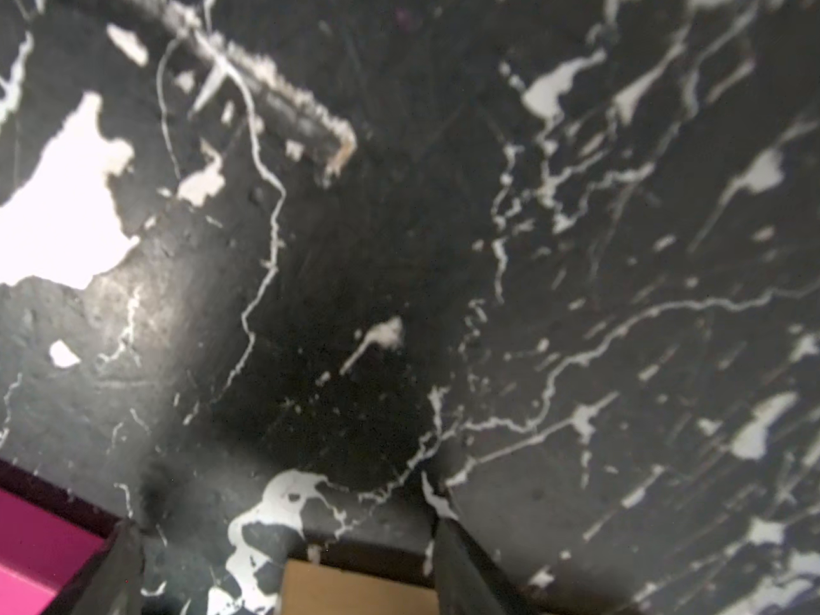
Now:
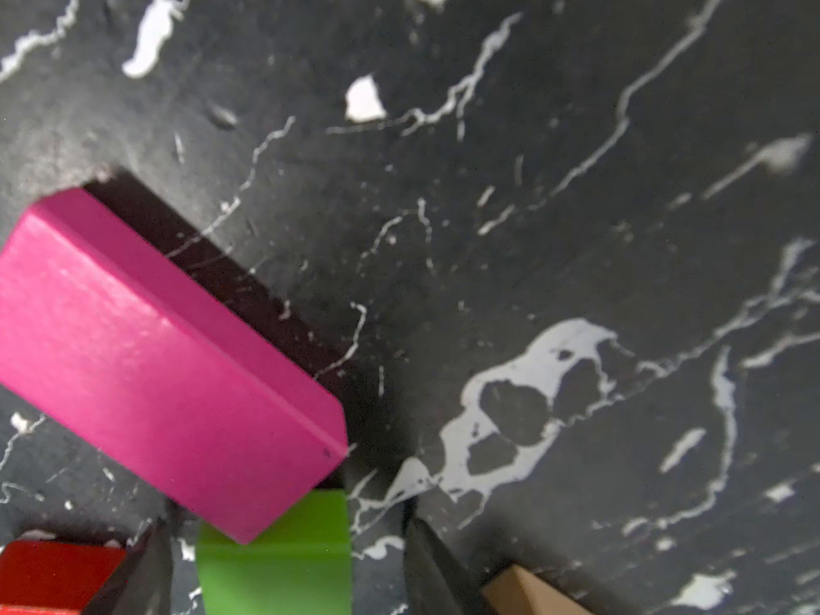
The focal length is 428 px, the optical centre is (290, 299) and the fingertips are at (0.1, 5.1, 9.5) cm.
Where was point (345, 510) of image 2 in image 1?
out of view
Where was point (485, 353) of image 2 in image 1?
[231, 504]
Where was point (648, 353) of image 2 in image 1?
[361, 487]
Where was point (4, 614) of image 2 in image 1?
out of view
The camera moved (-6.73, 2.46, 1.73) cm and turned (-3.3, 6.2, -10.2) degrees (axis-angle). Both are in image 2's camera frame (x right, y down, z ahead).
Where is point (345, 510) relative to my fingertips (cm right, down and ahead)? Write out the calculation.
Match in image 1: out of view, so can't triangulate
Depth ≈ 8.7 cm
Right of the camera ≈ 1.1 cm
Down from the camera ≈ 4.0 cm
From the fingertips = (right, down, depth) − fingertips = (1.1, 4.0, 8.7) − (0.1, 5.1, 9.5) = (1.0, -1.1, -0.8) cm
If I closed now, would that point be between the fingertips? maybe
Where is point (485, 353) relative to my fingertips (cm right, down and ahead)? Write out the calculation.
Match in image 1: (231, 504)
Lens distortion: small
With the camera's turn undone = (231, 504) rotated by (3.3, -6.2, 10.2) degrees = (152, 462)
Disparity in x = 152 − 485 = -333 px
Pixels from centre = 152 − 290 = -138 px
Depth = (focal length × move right − pixels from centre × move ahead) / disparity = (428 × (-6.73) − (-138) × 1.73) / (-333) = (-2880.44 − (-238.74)) / (-333) = -2641.7 / (-333) = 7.9 cm
Right of the camera = (x − centre x) × depth / focal length = (485 − 290) × 7.9 / 428 = 3.6 cm
Down from the camera = (y − centre y) × depth / focal length = (353 − 299) × 7.9 / 428 = 1.0 cm
From the fingertips = (right, down, depth) − fingertips = (3.6, 1.0, 7.9) − (0.1, 5.1, 9.5) = (3.5, -4.1, -1.6) cm
If I closed now, would that point be between the fingertips? no
